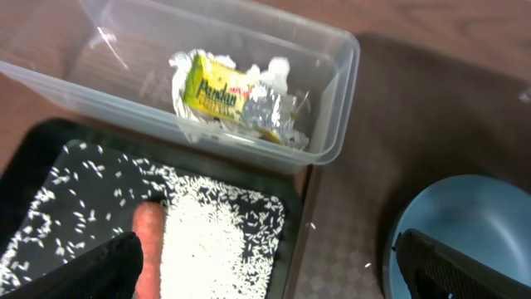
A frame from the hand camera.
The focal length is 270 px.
Prompt: Gripper needs to go left or right to reach the black tray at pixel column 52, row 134? Tell me briefly.
Response: Left, as far as I can tell.

Prompt: how far do I still have to push forward to be even with the black tray
A rough figure will do. Tell me briefly.
Response: About 18 cm.

